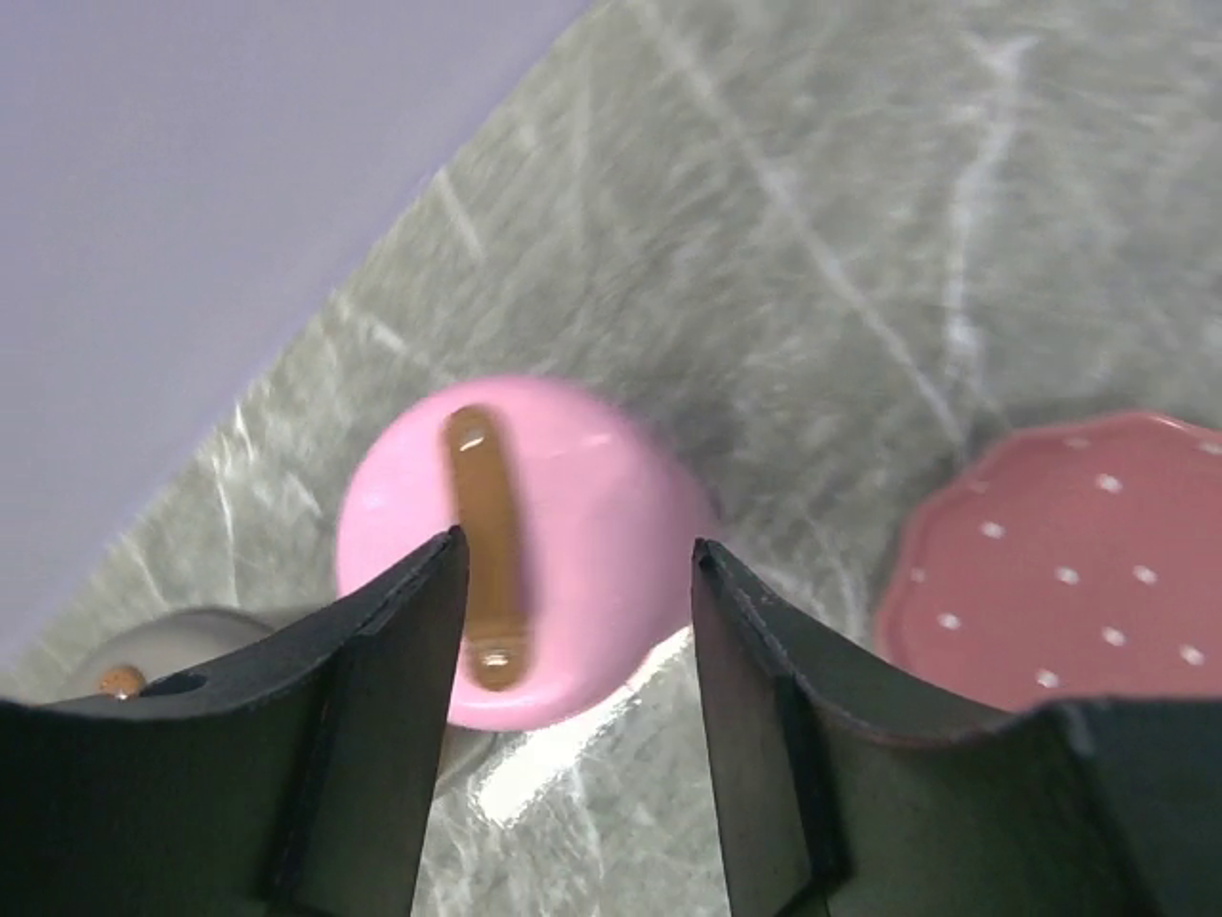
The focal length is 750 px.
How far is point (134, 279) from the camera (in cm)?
34.0
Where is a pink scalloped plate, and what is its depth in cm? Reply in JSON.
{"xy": [1058, 574], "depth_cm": 31.9}
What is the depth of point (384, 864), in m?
0.10
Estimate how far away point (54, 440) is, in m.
0.37
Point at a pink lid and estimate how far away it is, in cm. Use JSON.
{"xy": [613, 514], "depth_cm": 20.5}
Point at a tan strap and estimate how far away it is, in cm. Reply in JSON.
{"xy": [482, 488], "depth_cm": 21.5}
